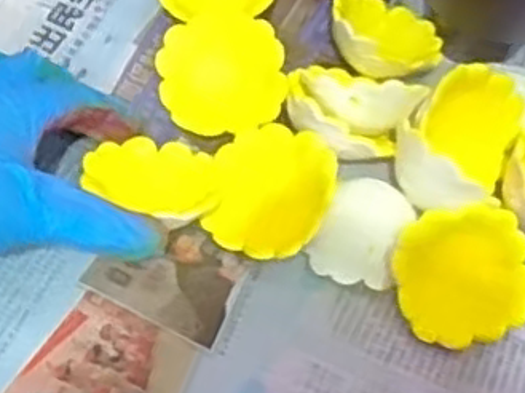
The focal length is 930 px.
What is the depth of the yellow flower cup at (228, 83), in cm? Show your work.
Edge pixels: (157, 75), (286, 76)
True span ≈ 6.1 cm
Span in pixels = √((286 - 157)² + (76 - 75)²) = 129 px
Distance from the camera = focal length · true span / span in pixels = 930 · 6.1 / 129 = 44.0 cm
